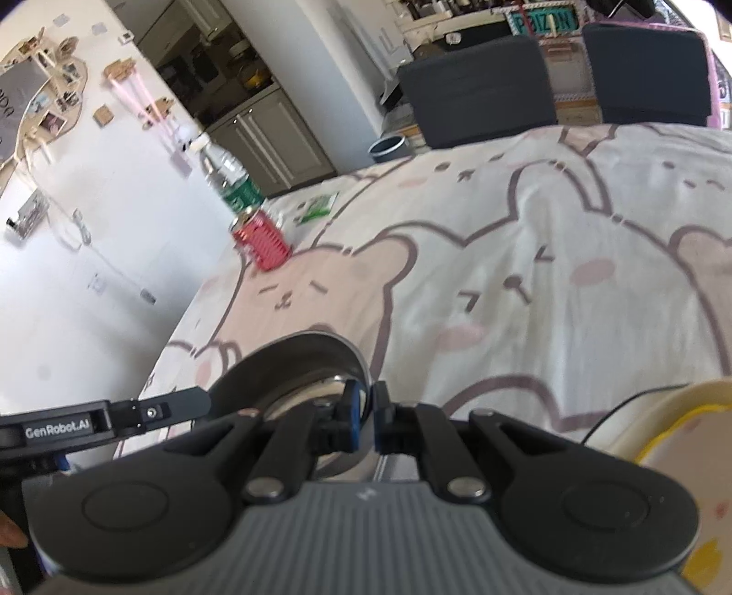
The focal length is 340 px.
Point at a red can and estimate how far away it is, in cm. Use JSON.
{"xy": [255, 232], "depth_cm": 47.6}
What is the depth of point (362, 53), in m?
1.86
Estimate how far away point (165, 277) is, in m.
0.97
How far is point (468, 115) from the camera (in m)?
0.77
